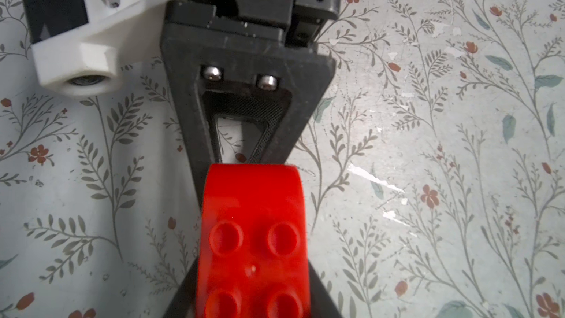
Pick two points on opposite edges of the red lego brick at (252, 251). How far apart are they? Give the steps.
True span: about 3.2 cm
Edge pixels: (199, 251), (306, 252)
Apparent span = sqrt((306 - 199)^2 + (252 - 251)^2) = 107 px
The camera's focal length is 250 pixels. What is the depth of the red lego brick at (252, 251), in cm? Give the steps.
Distance from the camera = focal length * true span / apparent span = 250 * 3.2 / 107 = 7.5 cm
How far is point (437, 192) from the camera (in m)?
0.176
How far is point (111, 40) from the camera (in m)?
0.121
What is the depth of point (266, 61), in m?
0.097
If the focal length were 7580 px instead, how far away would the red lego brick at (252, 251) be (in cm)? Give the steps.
Distance from the camera = focal length * true span / apparent span = 7580 * 3.2 / 107 = 226.7 cm
